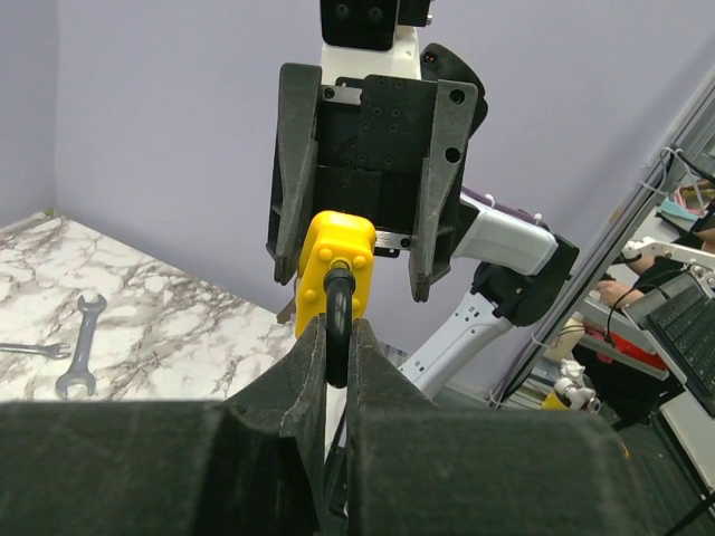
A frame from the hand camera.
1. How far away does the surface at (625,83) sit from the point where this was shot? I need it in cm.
Looks like 65 cm.
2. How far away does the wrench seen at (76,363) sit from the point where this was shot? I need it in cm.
Looks like 65 cm.
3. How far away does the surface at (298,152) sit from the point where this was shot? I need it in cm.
Looks like 21 cm.
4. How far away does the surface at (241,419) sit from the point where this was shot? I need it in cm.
Looks like 4 cm.
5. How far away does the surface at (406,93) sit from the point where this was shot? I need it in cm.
Looks like 24 cm.
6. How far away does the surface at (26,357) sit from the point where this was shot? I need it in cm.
Looks like 63 cm.
